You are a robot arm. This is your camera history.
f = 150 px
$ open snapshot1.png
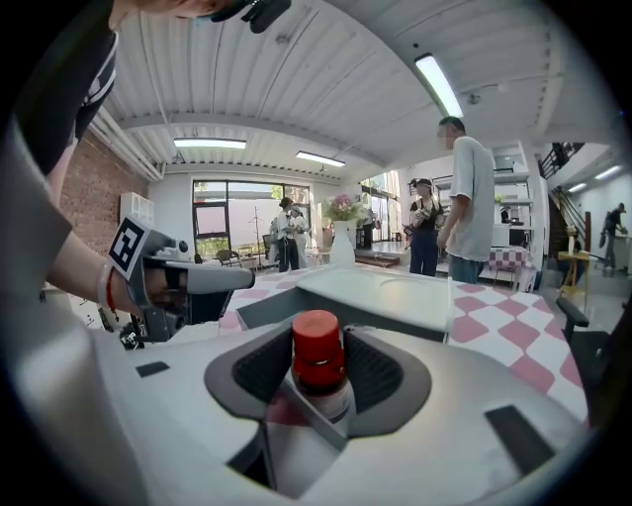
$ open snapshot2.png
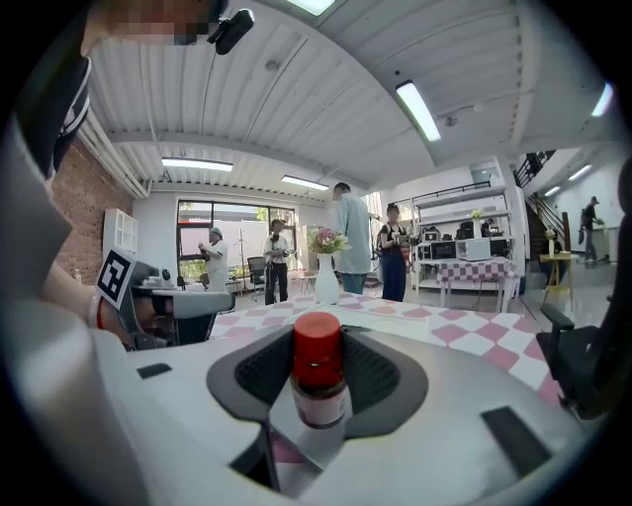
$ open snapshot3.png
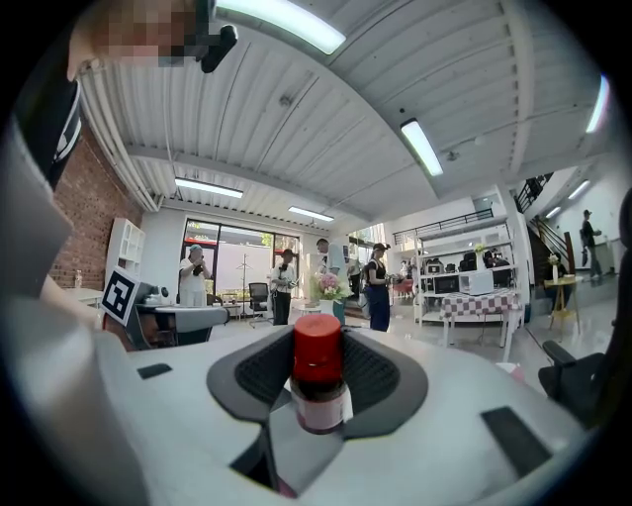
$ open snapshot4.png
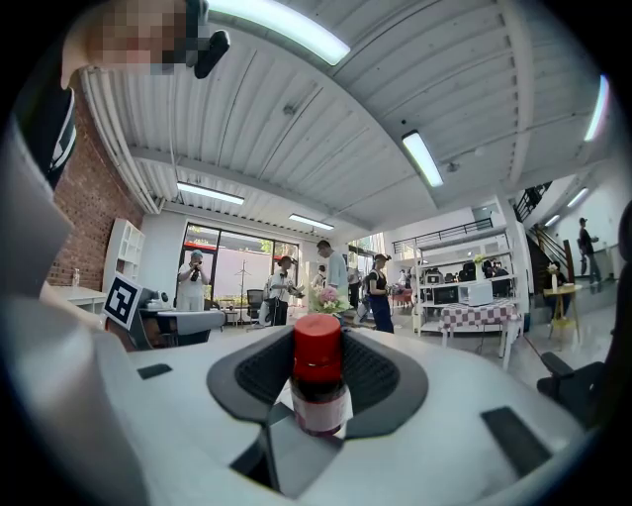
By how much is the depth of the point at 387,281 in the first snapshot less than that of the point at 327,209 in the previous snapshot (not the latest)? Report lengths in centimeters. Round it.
344 cm
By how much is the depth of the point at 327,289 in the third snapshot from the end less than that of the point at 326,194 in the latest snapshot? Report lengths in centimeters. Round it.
238 cm
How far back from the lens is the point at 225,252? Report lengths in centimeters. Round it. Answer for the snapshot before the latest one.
386 cm
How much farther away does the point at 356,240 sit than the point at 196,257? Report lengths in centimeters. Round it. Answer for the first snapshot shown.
218 cm
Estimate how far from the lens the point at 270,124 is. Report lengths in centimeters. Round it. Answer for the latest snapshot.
143 cm
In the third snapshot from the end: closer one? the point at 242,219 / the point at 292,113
the point at 292,113
